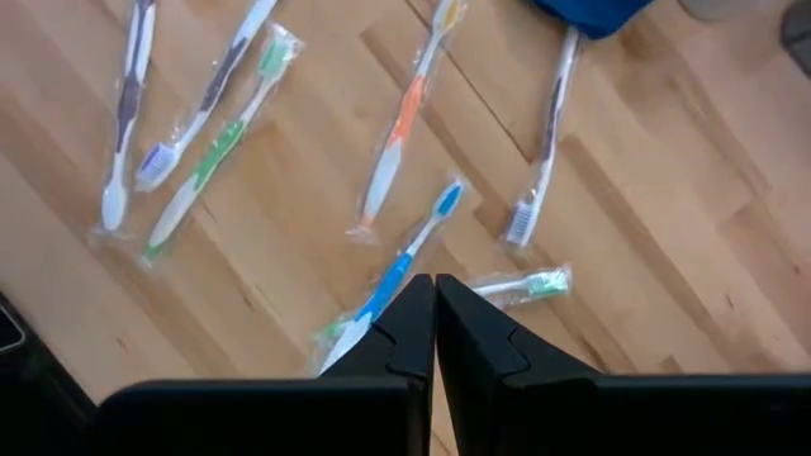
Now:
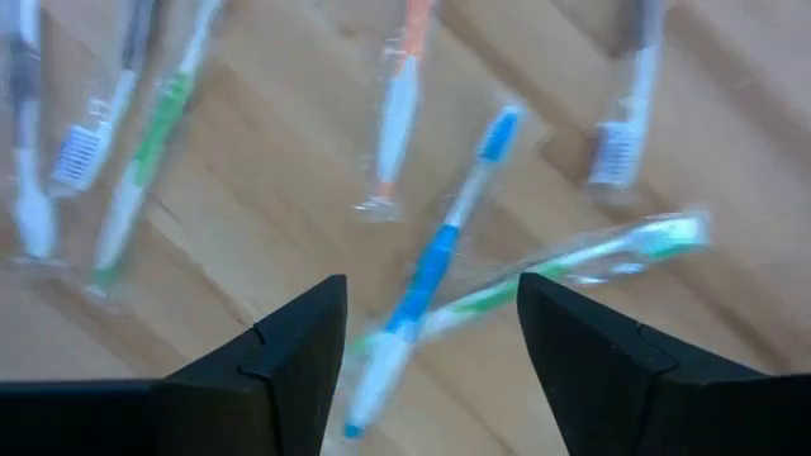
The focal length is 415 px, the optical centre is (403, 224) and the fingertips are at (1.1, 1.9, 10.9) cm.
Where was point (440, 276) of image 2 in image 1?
[395, 287]
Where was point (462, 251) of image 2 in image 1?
[413, 272]
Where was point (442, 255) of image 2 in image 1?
[399, 272]
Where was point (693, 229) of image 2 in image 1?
[565, 280]
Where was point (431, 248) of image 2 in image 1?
[392, 267]
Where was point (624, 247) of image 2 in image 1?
[521, 286]
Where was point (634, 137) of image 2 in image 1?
[531, 214]
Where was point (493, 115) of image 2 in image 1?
[447, 185]
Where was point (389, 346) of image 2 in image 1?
[351, 330]
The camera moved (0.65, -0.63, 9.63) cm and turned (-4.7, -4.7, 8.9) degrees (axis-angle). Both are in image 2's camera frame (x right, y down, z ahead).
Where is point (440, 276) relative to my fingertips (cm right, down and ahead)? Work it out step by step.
Match in image 1: (395, 287)
Lens distortion: small
With the camera's turn undone = (395, 287) rotated by (4.7, 4.7, -8.9) degrees = (436, 251)
Disparity in y = 251 - 276 = -25 px
Pixels from centre = 251 - 224 = 27 px
Depth = (focal length · move down - pixels from centre · move ahead) / disparity = (415 · (-0.63) - 27 · 9.63) / (-25) = (-261.45 - 260.01) / (-25) = -521.46 / (-25) = 20.9 cm
Right of the camera = (x - centre x) · depth / focal length = (440 - 403) · 20.9 / 415 = 1.9 cm
Down from the camera = (y - centre y) · depth / focal length = (276 - 224) · 20.9 / 415 = 2.6 cm
Offset = (right, down, depth) - fingertips = (1.9, 2.6, 20.9) - (1.1, 1.9, 10.9) = (0.8, 0.7, 10.0) cm
If I closed now, would that point be between the fingertips? no
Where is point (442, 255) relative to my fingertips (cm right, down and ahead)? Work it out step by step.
Match in image 1: (399, 272)
Lens distortion: small, but there's too little parallax to triangulate reliably
Depth ≈ 20.4 cm
Right of the camera = (x - centre x) · depth / focal length = (442 - 403) · 20.4 / 415 = 1.9 cm
Down from the camera = (y - centre y) · depth / focal length = (255 - 224) · 20.4 / 415 = 1.5 cm
Offset = (right, down, depth) - fingertips = (1.9, 1.5, 20.4) - (1.1, 1.9, 10.9) = (0.8, -0.4, 9.5) cm
If I closed now, would that point be between the fingertips? no
